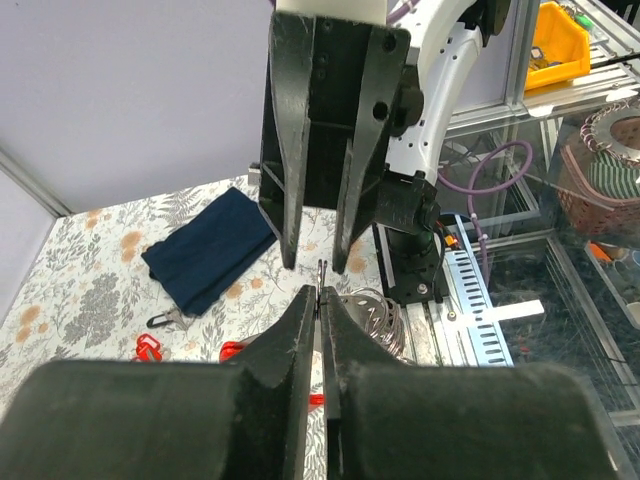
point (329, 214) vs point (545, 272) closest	Point (545, 272)
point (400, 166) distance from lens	48.2 cm
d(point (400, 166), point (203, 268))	36.4 cm
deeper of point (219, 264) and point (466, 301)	Point (219, 264)
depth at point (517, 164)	64.5 cm
